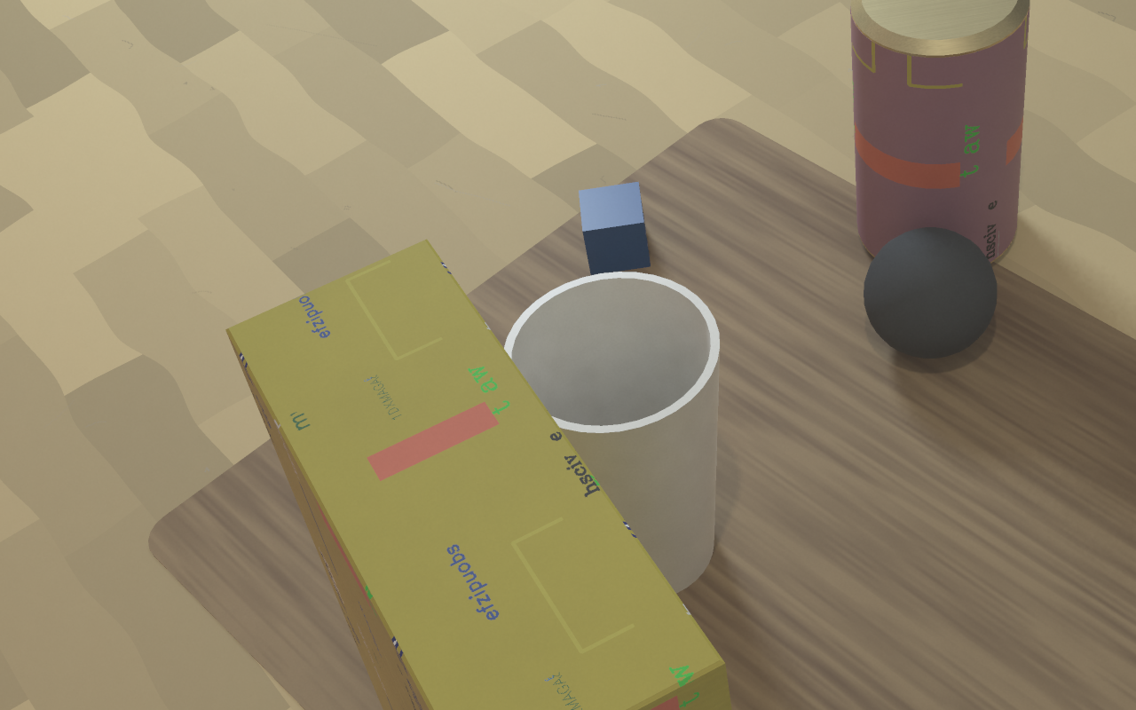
- What distance is the cube @ 614,228 from the camera at (centimeters)? No need to be exact.
- approx. 73 centimeters
- I'd like the distance from the camera to the ball @ 930,293. In centimeters, please. No need to be exact.
- approx. 66 centimeters
- What's the depth of the cup @ 628,375 in this frame (centimeters)? No need to be exact.
- approx. 62 centimeters
- Kindly provide the distance between the ball @ 930,293 and the can @ 938,117. In centimeters, please. No need to be exact.
- approx. 7 centimeters
- When you look at this photo, can you tell me which of the two, the spot at pixel 508,391 or the can @ 938,117, is positioned farther away from the camera that took it?
- the can @ 938,117
- What is the Euclidean distance between the cup @ 628,375 and the cube @ 614,228 (centimeters)? No need to be exact.
- approx. 13 centimeters
- Give me the direct distance from the spot at pixel 726,335 to the spot at pixel 556,1. In centimeters, please. No need to be exact.
- approx. 26 centimeters
